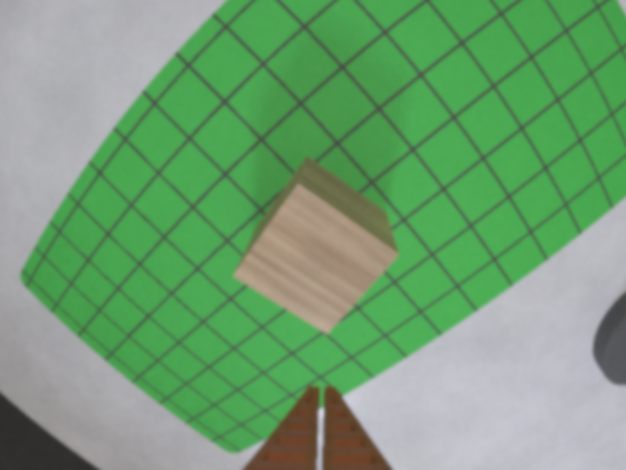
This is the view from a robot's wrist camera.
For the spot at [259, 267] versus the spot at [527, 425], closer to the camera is the spot at [259, 267].
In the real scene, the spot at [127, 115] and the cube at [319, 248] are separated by 133 mm, point to point.
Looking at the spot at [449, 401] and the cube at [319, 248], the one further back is the spot at [449, 401].
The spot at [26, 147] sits 221 mm from the camera.
